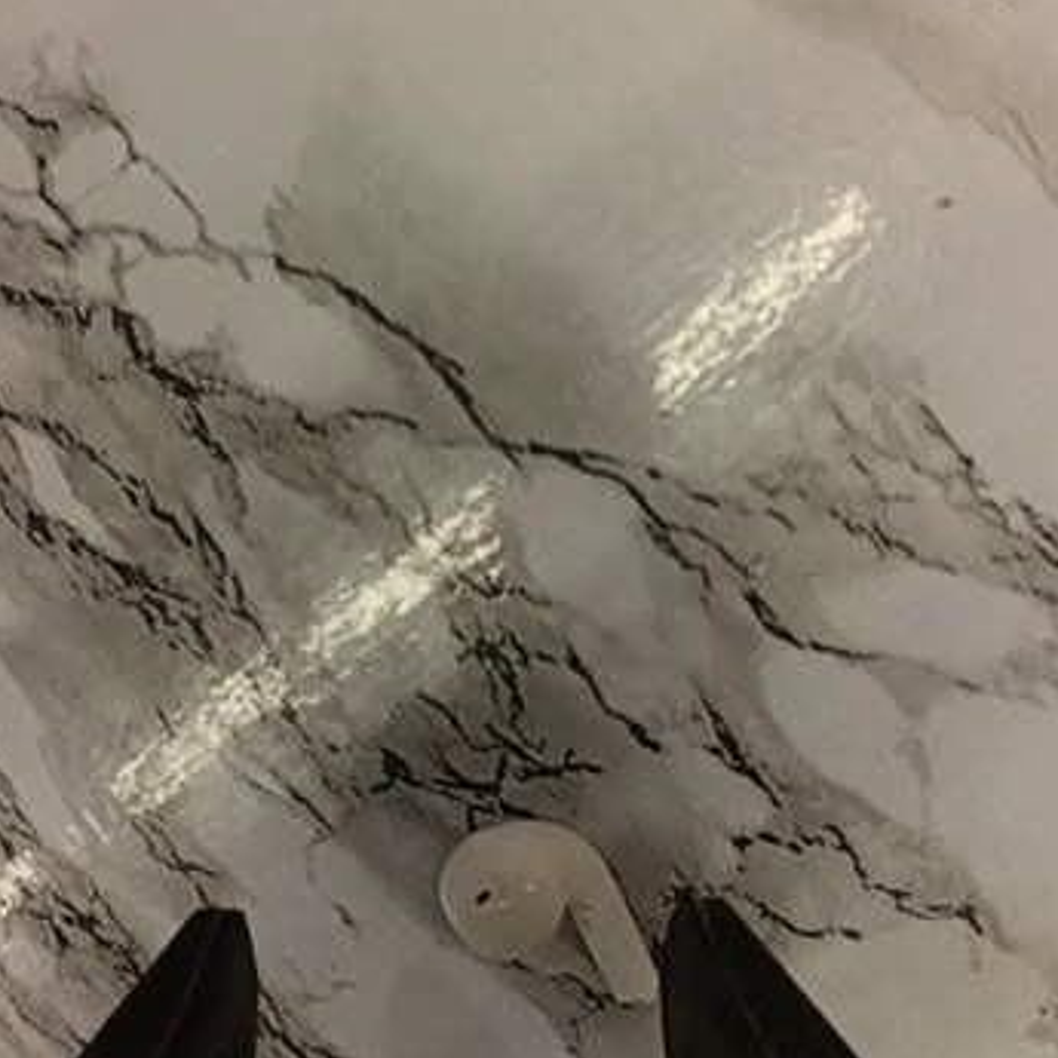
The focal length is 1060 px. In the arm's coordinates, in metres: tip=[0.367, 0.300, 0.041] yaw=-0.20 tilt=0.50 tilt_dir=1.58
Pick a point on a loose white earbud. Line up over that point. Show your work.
Loose white earbud: at (535, 897)
Where the gripper would land: (488, 857)
Error right in the picture ≈ 0.006 m
Error up in the picture ≈ -0.005 m
Picture right, in the arm's axes = (cos(yaw), sin(yaw)) = (cos(-0.20), sin(-0.20)) = (0.980, -0.199)
Picture up, in the arm's axes = (-sin(yaw), cos(yaw)) = (0.199, 0.980)
Move = error right · picture right + error up · picture up = 0.006 · (0.980, -0.199) + (-0.005) · (0.199, 0.980) = (0.005, -0.006) m
Target = tip + move = (0.367, 0.300) + (0.005, -0.006) = (0.372, 0.294) m
Length of the move = √(0.005² + (-0.006)²) = 0.008 m
Lined up before the move (within 0.02 m)? 0.008 < 0.02, so yes
